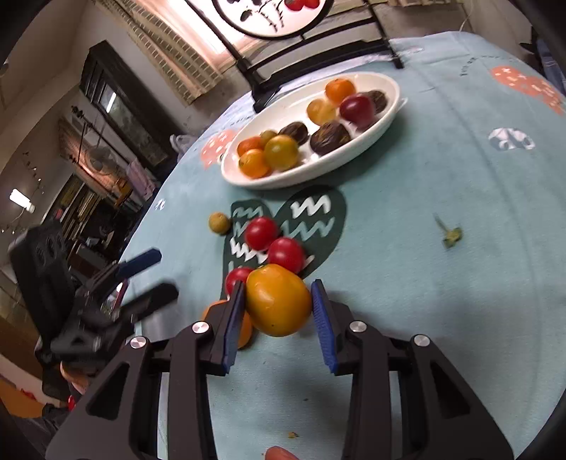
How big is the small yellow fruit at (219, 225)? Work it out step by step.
True span ~ 2.7 cm
Endpoints: (219, 212), (219, 235)
Span in the image = 235 - 212 = 23 px
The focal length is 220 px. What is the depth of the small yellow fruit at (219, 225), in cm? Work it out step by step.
Distance from the camera = focal length * true span / span in the image = 220 * 2.7 / 23 = 25.8 cm
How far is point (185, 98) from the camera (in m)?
1.015
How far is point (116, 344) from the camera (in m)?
0.089
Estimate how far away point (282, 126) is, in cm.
32.5
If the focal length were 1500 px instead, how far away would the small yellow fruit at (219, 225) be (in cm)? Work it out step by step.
Distance from the camera = focal length * true span / span in the image = 1500 * 2.7 / 23 = 176.1 cm
